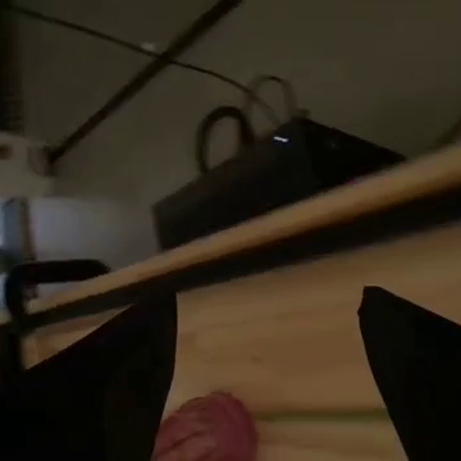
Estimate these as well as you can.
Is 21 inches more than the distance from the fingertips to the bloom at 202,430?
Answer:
Yes.
